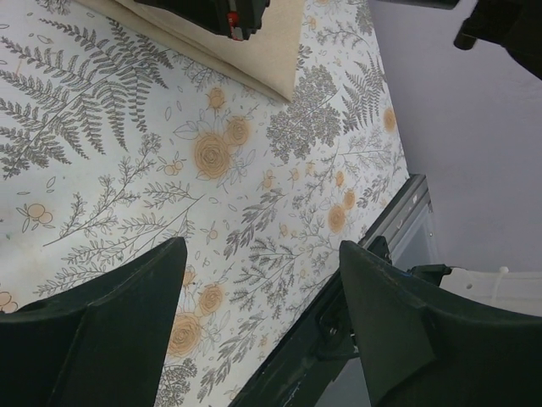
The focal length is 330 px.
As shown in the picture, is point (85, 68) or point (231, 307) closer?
point (85, 68)

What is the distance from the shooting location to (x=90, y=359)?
7.0 centimetres

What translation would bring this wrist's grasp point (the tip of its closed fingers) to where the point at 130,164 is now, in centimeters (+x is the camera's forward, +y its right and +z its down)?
(12.2, -10.8, -5.2)

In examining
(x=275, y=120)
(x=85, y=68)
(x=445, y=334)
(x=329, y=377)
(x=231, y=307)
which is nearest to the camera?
(x=445, y=334)

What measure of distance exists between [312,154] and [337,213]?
0.10 metres

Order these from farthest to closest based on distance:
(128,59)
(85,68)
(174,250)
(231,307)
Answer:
(231,307) > (128,59) > (85,68) > (174,250)

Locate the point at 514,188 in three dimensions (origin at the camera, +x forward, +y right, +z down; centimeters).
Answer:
(56.1, 42.7, -3.1)

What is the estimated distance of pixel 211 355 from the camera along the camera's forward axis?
1.095 ft

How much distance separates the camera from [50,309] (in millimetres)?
70

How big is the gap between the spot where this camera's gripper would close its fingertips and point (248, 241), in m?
0.21

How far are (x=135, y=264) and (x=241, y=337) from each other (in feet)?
0.92

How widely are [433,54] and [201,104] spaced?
416 millimetres

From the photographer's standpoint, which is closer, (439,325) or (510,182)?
(439,325)

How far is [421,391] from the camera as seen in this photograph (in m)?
0.07

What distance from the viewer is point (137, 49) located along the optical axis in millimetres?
270

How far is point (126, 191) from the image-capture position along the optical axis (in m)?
0.27

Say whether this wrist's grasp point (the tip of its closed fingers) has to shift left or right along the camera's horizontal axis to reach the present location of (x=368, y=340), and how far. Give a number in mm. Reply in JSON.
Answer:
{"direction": "right", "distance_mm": 36}

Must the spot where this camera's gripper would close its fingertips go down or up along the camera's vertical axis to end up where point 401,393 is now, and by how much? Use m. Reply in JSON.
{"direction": "down", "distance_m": 0.030}

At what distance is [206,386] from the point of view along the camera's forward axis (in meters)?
0.33

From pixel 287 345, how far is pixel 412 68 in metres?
0.48

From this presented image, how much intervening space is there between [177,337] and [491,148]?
0.56 meters

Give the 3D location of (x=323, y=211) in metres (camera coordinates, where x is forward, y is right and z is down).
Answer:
(0.449, 0.080, 0.007)

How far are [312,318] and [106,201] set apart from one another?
0.31 meters

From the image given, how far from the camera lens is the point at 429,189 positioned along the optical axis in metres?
0.67

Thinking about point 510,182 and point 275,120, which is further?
point 510,182

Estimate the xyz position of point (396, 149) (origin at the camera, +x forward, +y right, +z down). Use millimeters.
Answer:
(583, 233, -100)

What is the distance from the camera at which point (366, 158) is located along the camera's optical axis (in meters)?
0.52
